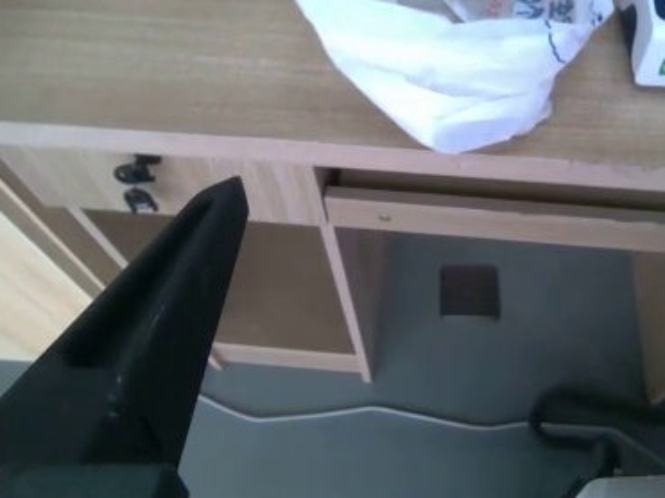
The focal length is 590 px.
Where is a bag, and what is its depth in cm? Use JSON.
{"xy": [456, 58], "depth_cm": 41.5}
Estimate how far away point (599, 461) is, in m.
1.012
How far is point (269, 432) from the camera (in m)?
1.033
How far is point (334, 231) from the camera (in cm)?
63.1
